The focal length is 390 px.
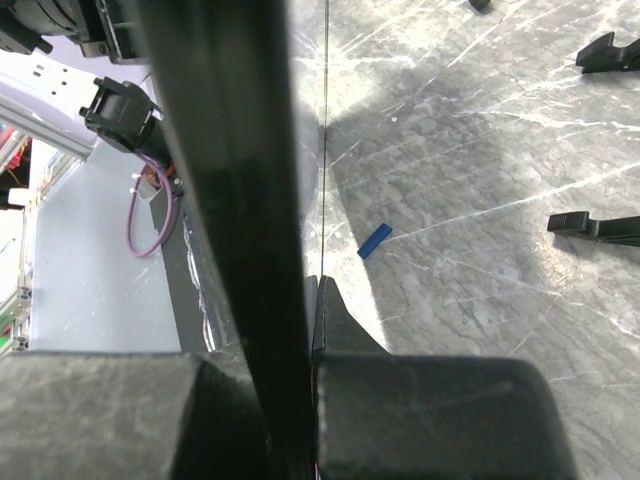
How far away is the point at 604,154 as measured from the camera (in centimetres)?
30.6

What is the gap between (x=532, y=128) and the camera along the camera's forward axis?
34.5cm

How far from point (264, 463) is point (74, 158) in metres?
1.049

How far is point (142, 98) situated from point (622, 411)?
2.097 ft

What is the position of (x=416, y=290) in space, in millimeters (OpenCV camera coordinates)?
(80, 47, 354)

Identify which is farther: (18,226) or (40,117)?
(18,226)

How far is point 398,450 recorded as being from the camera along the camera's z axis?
30 millimetres

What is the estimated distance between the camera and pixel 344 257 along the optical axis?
1.339ft

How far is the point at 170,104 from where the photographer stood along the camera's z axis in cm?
4.3

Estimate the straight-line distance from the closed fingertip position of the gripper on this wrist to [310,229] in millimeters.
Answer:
284

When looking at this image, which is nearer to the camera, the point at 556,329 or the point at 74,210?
the point at 556,329

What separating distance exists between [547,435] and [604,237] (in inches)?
11.91

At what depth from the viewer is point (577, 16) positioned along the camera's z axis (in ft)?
1.168

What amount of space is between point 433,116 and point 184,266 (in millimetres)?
377

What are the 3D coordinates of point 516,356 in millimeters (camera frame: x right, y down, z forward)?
(142, 89, 294)

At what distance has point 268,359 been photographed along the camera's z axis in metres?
0.064

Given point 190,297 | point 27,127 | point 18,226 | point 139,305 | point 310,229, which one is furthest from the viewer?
point 18,226

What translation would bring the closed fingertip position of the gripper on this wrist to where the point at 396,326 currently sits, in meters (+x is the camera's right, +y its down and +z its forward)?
(0.067, 0.061, 0.204)

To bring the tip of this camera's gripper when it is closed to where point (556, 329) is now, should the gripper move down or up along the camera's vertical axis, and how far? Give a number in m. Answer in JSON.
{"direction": "down", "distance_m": 0.048}

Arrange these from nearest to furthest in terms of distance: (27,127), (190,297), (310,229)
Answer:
(310,229), (190,297), (27,127)

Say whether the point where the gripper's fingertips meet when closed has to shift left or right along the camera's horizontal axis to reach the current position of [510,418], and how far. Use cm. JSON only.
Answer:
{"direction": "right", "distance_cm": 2.0}

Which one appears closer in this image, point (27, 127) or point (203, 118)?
point (203, 118)

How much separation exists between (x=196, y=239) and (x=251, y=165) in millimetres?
533

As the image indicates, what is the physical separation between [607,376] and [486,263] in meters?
0.113

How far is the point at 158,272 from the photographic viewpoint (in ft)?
1.887

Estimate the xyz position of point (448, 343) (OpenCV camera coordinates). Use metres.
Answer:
(0.100, 0.087, 0.323)

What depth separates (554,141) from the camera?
33.0 centimetres
